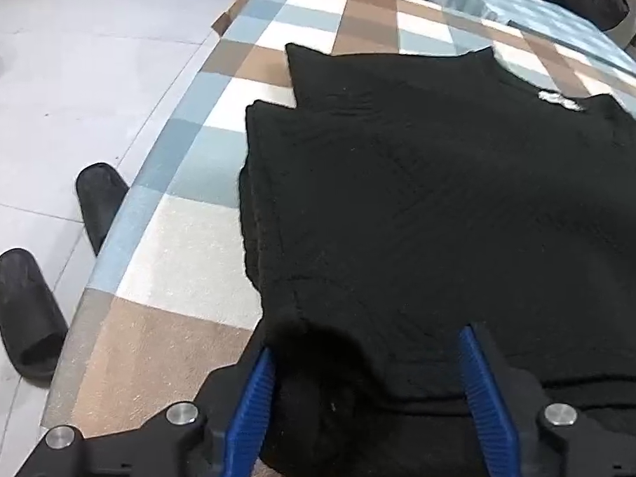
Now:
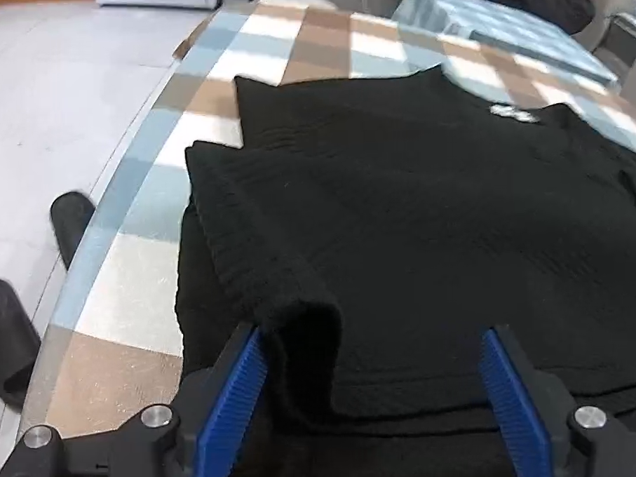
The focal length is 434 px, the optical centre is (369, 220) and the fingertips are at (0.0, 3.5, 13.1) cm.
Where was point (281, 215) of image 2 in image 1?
[346, 182]
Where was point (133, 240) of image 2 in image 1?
[181, 202]
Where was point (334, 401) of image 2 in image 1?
[387, 381]
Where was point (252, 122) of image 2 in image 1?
[306, 89]
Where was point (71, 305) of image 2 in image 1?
[111, 269]
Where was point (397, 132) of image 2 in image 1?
[453, 109]
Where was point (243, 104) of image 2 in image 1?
[295, 72]
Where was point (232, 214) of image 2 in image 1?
[292, 176]
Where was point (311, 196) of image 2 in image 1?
[376, 166]
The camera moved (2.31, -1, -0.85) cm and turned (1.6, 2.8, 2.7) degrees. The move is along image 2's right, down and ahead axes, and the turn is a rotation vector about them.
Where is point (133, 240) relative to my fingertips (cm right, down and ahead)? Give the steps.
Same point in image 1: (181, 202)
Lens distortion: too large to triangulate
Depth by eye ≈ 22.5 cm
Right of the camera ≈ -13.7 cm
Down from the camera ≈ 1.1 cm
From the fingertips = (right, down, depth) - fingertips = (-13.7, 1.1, 22.5) - (0.0, 3.5, 13.1) = (-13.7, -2.4, 9.4) cm
Between the fingers? no
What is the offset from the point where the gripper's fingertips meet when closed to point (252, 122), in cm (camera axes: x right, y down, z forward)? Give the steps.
Same point in image 1: (306, 89)
Lens distortion: too large to triangulate
Depth by eye ≈ 32.5 cm
Right of the camera ≈ -9.1 cm
Down from the camera ≈ -7.7 cm
From the fingertips = (right, down, depth) - fingertips = (-9.1, -7.7, 32.5) - (0.0, 3.5, 13.1) = (-9.1, -11.2, 19.4) cm
Between the fingers? no
